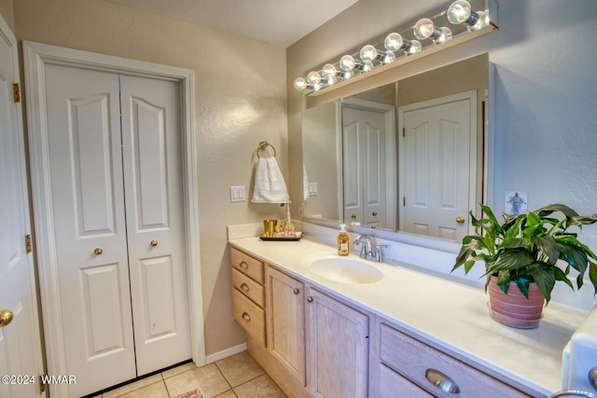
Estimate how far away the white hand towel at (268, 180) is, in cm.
224.8
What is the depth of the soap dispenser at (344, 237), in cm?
176.7
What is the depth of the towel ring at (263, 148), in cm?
230.2
